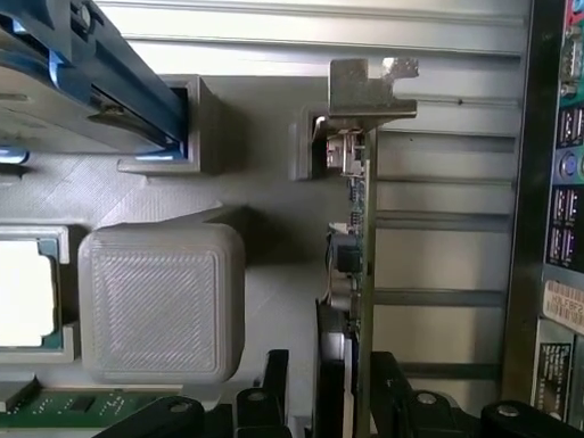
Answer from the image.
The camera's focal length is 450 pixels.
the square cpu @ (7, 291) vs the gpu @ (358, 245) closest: The gpu.
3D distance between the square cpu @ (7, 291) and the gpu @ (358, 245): 0.16 m.
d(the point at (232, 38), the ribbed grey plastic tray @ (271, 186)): 0.07 m.
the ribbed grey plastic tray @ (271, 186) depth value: 0.22 m.
